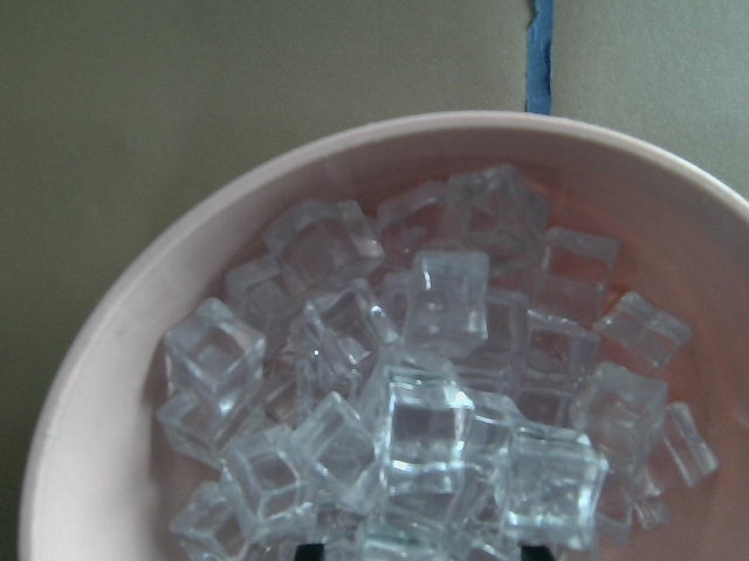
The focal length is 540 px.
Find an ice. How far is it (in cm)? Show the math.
Location: (446, 314)
Opposite edges: (445, 251), (445, 355)
Span in pixels = 355 - 251 = 104 px
True span ≈ 2.9 cm
Depth = focal length · true span / span in pixels = 540 · 2.9 / 104 = 15.1 cm
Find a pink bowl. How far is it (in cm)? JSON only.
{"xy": [105, 485], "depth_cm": 14.3}
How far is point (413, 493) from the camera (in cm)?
14.3
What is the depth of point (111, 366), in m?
0.13
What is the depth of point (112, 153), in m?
0.20
